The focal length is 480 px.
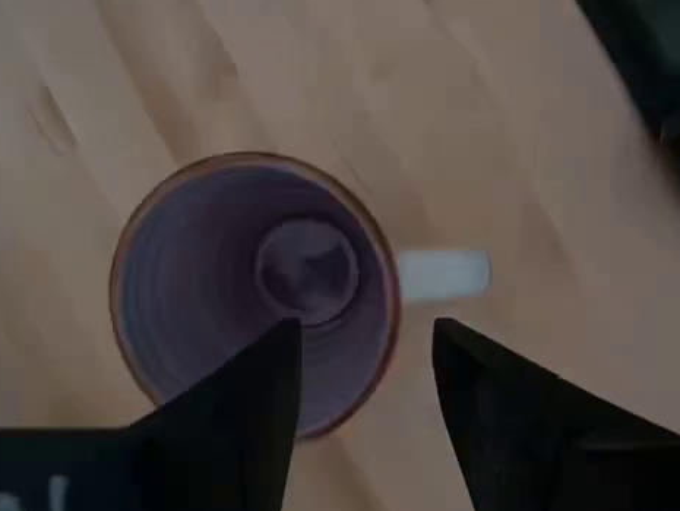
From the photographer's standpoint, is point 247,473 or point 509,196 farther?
point 509,196

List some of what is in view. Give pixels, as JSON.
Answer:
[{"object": "purple mug", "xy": [252, 292]}]

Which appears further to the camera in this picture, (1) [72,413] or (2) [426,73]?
(1) [72,413]

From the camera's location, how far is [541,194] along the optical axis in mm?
221

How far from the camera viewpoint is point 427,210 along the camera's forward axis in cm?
22.7

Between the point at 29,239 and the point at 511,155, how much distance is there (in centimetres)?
25.1

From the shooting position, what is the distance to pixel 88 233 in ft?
0.81

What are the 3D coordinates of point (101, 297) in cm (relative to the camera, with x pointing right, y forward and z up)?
(-12.7, 24.8, -2.3)

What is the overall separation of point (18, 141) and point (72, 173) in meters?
0.04

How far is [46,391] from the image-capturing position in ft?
0.84

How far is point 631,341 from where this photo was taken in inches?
8.72

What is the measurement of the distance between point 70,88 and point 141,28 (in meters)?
0.05

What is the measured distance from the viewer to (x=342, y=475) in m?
0.24

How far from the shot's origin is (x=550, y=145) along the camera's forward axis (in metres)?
0.22

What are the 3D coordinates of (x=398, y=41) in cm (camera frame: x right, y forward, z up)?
(2.7, 22.3, 10.0)

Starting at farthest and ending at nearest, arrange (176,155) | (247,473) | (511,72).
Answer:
(176,155) > (511,72) > (247,473)

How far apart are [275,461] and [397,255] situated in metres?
0.16

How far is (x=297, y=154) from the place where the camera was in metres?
0.23
